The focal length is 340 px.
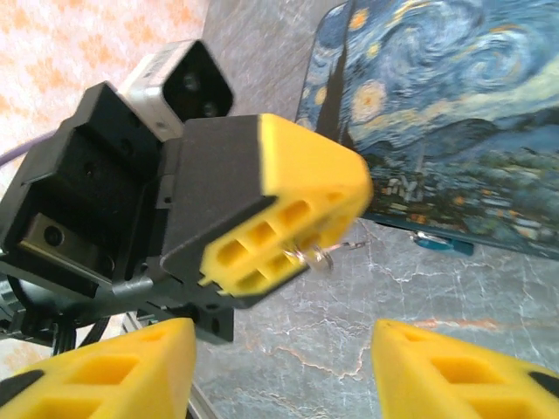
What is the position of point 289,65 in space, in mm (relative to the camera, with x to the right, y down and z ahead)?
(7, -160, 385)

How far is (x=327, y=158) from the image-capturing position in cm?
11.1

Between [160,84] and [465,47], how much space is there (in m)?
0.131

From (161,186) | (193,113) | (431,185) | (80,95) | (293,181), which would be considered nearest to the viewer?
(293,181)

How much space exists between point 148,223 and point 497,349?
18.3 centimetres

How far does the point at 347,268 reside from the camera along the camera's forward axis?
10.51 inches

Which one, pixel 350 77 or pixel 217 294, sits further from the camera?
pixel 350 77

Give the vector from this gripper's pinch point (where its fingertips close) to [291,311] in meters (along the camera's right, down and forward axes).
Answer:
(0.007, 0.059, 0.214)

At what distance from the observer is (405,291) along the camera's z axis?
22.4 cm

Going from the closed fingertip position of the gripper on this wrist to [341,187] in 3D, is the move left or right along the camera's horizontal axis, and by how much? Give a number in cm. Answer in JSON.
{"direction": "right", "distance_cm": 1.8}

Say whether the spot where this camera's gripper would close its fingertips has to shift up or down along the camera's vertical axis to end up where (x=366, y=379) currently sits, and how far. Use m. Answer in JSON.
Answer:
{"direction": "down", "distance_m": 0.084}

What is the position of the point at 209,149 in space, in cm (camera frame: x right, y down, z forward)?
(-2.5, -1.9, 11.4)

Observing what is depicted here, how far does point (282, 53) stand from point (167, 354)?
0.391m

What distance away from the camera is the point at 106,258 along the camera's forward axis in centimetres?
11.2

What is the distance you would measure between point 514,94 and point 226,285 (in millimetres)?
124

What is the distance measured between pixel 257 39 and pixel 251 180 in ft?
1.384

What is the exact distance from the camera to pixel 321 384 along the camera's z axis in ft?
0.867

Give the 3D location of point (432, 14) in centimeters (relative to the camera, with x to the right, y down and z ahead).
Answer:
(7.0, -8.9, 15.7)

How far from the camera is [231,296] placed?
4.75 inches

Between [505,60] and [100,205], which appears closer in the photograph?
[100,205]

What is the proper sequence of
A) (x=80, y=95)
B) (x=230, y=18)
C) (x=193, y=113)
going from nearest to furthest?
1. (x=193, y=113)
2. (x=230, y=18)
3. (x=80, y=95)

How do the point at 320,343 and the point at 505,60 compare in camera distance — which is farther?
the point at 320,343

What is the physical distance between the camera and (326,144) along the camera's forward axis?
0.375 ft

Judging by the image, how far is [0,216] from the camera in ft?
0.301

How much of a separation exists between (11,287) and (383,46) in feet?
0.646

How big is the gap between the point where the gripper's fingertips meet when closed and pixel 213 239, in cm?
3.3

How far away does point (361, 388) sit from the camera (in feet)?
0.774
